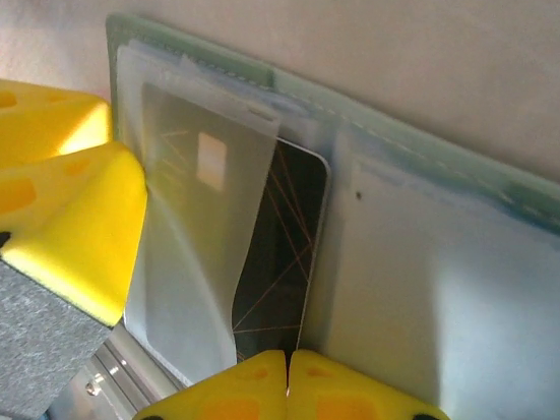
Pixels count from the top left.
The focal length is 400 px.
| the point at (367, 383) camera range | 72 millimetres |
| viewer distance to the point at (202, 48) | 87 millimetres |
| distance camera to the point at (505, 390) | 59 millimetres |
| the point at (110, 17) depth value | 111 millimetres |
